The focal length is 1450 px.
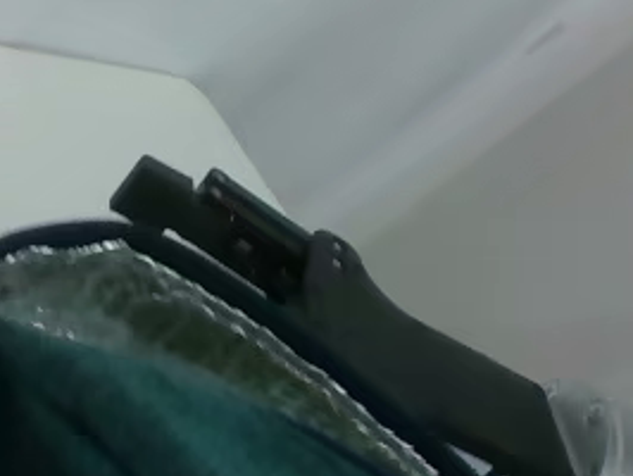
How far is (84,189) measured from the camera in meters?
0.680

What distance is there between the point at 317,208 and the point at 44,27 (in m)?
0.765

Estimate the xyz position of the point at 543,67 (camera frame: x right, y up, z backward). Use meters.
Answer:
(0.225, 0.169, -1.508)

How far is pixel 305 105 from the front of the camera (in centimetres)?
109.6

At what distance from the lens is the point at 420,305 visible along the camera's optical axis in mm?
1794

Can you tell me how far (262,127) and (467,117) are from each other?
46.8cm

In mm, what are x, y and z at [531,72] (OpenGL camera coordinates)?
(212, 164, -1498)

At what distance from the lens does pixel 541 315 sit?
5.774 ft

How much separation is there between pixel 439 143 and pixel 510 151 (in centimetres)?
24.2

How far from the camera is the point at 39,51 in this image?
2.381ft

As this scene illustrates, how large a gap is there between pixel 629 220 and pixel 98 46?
1.071 metres

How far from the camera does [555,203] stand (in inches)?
68.52

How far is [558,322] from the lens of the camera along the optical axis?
69.13 inches

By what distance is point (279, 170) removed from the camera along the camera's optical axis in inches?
48.26

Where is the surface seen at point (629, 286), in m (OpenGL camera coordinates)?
(0.358, -0.058, -1.732)

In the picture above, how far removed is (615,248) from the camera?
5.678ft
